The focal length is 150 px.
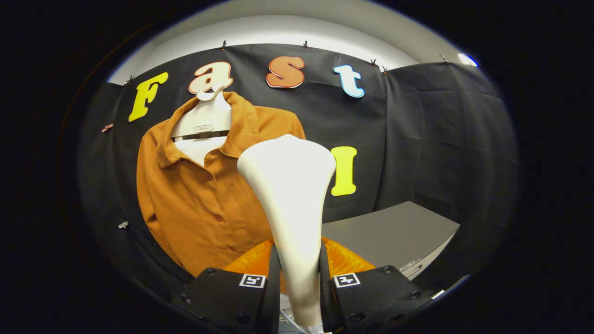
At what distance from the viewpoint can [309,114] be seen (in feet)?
2.322

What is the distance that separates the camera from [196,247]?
248 millimetres

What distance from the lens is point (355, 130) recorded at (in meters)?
0.798

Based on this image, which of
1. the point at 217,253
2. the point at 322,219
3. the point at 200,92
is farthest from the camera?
the point at 322,219

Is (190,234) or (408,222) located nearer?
(190,234)

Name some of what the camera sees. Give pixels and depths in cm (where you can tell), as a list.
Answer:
- white hanger form (204, 118)
- orange-brown button shirt (199, 199): 24.6 cm
- white garment steamer (292, 195): 11.1 cm
- grey tabletop (394, 232): 36.5 cm

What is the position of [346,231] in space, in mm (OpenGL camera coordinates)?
(137, -199, -409)

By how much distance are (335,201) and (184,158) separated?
31.25 inches

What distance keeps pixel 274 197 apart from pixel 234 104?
25.0 centimetres

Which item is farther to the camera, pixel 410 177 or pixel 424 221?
pixel 410 177

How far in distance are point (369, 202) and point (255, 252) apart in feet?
3.294

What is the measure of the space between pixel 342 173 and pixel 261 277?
31.98 inches

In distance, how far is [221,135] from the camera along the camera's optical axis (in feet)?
0.865

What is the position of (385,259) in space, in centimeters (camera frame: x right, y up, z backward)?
(20.8, -23.9, -26.8)

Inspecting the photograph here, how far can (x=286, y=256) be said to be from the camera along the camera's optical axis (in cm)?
10.2

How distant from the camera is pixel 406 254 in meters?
0.260

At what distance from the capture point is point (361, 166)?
86.2 cm

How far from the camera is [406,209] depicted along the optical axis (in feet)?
1.563
